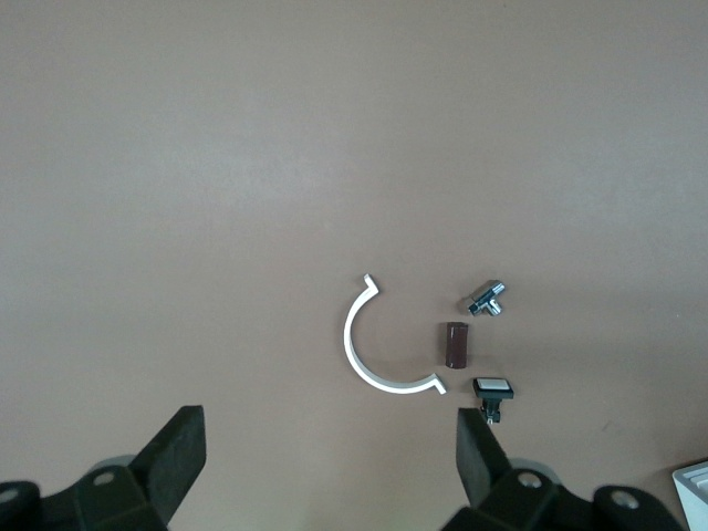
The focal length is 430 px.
Figure out whether the spot at pixel 499,143 or the spot at pixel 61,406 is nearer the camera.
The spot at pixel 499,143 is closer.

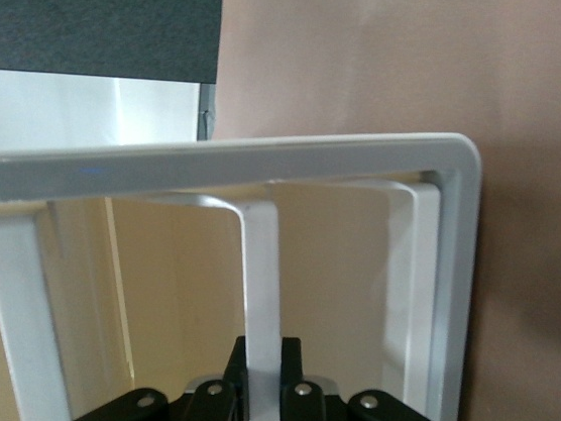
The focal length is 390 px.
Figure out whether the spot at pixel 245,97 or the spot at pixel 487,253 is nearer the camera.
The spot at pixel 487,253 is closer.

